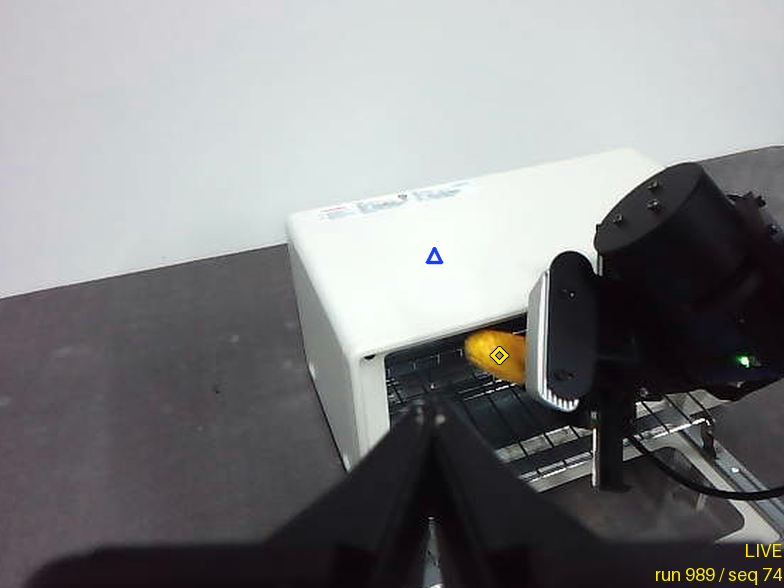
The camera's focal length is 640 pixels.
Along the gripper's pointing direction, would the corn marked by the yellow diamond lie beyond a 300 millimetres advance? no
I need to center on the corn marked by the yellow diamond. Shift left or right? right
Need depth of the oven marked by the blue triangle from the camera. 491 millimetres
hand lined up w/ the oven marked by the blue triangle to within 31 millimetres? no
